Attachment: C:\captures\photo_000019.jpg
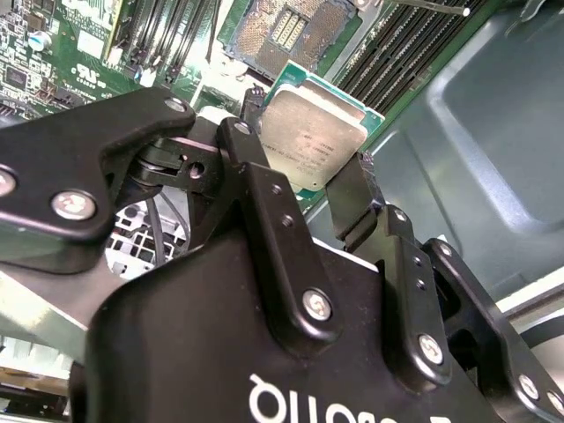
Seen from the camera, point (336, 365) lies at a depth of 68 mm.
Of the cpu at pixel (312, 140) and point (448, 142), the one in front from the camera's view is the cpu at pixel (312, 140).
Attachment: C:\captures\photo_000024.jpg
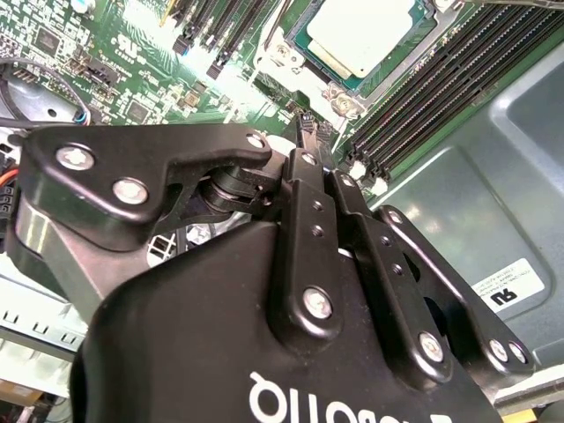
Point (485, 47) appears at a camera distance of 185 mm.
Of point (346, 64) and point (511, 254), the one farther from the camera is point (346, 64).
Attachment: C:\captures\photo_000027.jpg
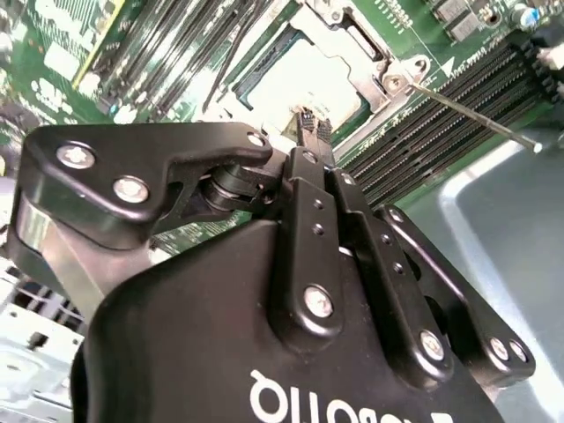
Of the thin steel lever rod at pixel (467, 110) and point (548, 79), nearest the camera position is the thin steel lever rod at pixel (467, 110).
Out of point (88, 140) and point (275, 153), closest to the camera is point (88, 140).
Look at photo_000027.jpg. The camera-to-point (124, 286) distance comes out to 63 mm.
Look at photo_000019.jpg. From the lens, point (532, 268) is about 117 mm away.
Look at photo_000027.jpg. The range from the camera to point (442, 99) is 138 mm.
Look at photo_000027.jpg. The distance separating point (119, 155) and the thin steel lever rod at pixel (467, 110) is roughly 117 mm.
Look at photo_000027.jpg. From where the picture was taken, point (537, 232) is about 145 mm away.
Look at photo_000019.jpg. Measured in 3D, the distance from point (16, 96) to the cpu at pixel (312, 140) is 206 mm.
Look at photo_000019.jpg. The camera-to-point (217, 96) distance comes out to 224 mm.
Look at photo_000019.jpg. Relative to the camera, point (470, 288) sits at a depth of 112 mm.
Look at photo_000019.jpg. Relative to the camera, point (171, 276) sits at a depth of 65 mm.
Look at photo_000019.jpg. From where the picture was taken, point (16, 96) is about 225 mm away.
